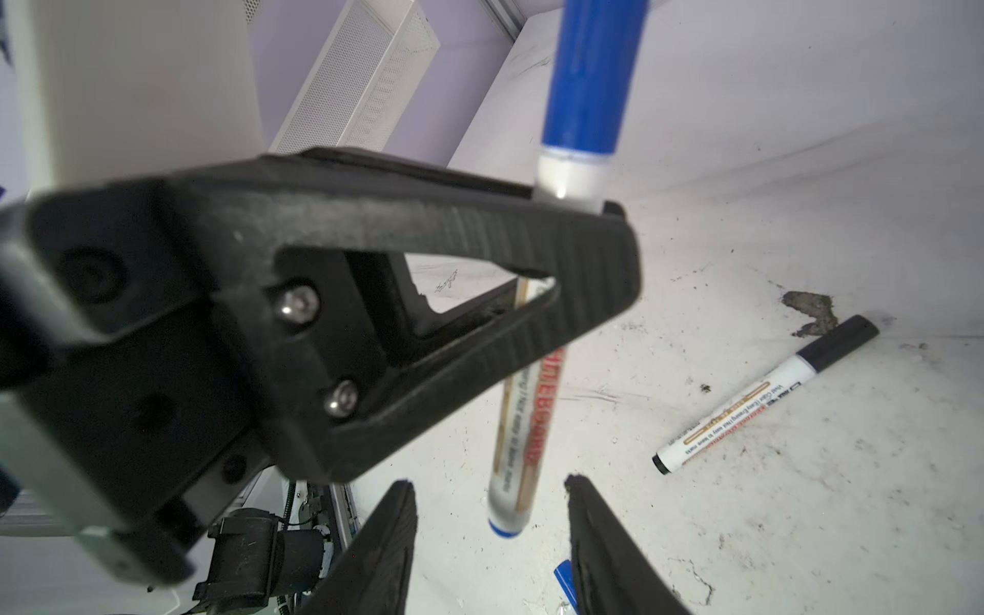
Operator: If a scanner swept across the photo starting from its right edge, which would it reach first, the black cap located at (842, 340) or the blue cap located at (602, 24)?
Robot: the black cap
Operator: Suppose the picture is spun 180°: on which side of the blue cap located at (602, 24) does the black cap located at (842, 340) land, left or right?
Robot: left
Operator: Suppose scene points in front of the lens get negative z values. Which object's z is the maximum of the two, the blue cap located at (602, 24) or the black cap located at (842, 340)?
Robot: the blue cap
